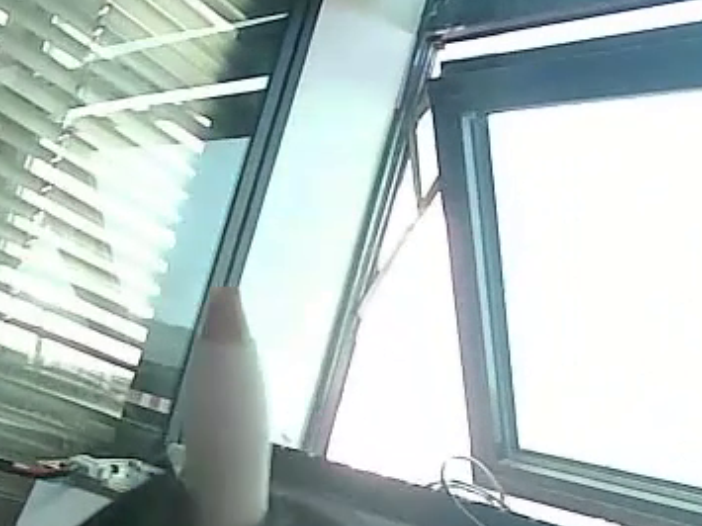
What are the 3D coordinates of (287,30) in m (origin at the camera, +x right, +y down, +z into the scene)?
(-0.070, -0.253, 0.996)

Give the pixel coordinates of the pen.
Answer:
(224, 451)

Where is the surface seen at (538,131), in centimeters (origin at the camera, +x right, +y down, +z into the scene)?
(23.2, -16.2, 115.1)

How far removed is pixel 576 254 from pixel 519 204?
0.110 meters

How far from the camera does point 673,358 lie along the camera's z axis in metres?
0.961

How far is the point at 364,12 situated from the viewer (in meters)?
1.061

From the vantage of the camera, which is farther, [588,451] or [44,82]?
[588,451]

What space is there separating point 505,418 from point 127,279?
1.631 feet

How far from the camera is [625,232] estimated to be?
3.407 feet

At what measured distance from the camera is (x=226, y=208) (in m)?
0.910

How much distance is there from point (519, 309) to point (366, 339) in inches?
7.57

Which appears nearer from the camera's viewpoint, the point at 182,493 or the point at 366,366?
the point at 182,493

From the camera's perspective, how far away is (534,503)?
3.275 feet

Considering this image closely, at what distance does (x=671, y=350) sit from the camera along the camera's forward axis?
965mm

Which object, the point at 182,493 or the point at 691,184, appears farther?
the point at 691,184

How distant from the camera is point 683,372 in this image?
37.39 inches

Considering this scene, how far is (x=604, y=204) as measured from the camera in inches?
41.98

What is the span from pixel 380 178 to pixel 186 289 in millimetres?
306
